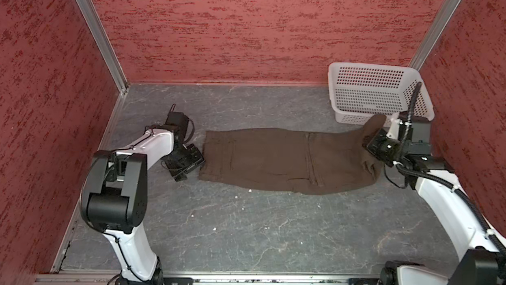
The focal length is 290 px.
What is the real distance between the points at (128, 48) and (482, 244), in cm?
116.6
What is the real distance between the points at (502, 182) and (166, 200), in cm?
95.0
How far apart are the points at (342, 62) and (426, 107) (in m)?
0.344
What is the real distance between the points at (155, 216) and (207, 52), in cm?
61.5
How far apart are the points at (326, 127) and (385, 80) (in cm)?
33.0
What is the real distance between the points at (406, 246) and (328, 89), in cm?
55.4
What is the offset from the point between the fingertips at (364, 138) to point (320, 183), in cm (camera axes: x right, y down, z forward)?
-11.7, 14.4, 5.0
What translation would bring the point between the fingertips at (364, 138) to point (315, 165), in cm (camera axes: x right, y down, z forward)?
-11.7, 10.1, 11.7
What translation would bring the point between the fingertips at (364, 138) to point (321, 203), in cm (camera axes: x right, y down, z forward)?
-11.3, 20.6, 4.9
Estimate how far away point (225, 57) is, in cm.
116.1
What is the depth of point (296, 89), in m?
1.237
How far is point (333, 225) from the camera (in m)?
0.876
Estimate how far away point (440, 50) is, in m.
1.049
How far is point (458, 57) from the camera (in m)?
0.962
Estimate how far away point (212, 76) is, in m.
1.247
